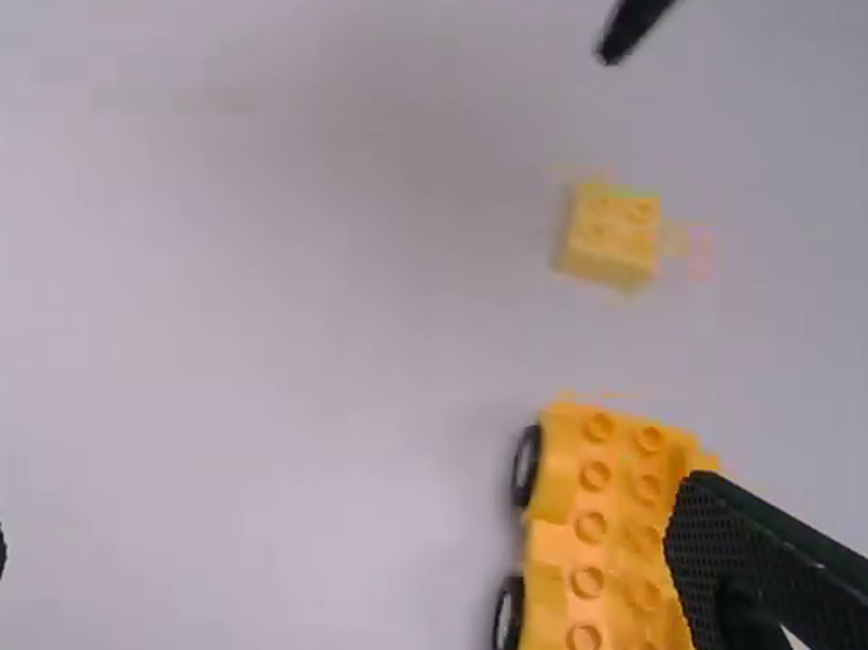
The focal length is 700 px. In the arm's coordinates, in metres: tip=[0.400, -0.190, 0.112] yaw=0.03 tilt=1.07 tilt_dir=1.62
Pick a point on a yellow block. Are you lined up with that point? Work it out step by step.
Yellow block: at (606, 622)
Going straight down, the gripper lands at: (353, 644)
Error right in the picture ≈ 0.072 m
Error up in the picture ≈ 0.003 m
Picture right, in the arm's axes = (cos(yaw), sin(yaw)) = (cos(0.03), sin(0.03)) = (1.000, 0.030)
Picture up, in the arm's axes = (-sin(yaw), cos(yaw)) = (-0.030, 1.000)
Move = error right · picture right + error up · picture up = 0.072 · (1.000, 0.030) + 0.003 · (-0.030, 1.000) = (0.072, 0.005) m
Goal = tip + move = (0.400, -0.190) + (0.072, 0.005) = (0.472, -0.185) m
Distance to move = √(0.072² + 0.005²) = 0.072 m
Lined up (within 0.02 m)? 0.072 ≥ 0.02, so no
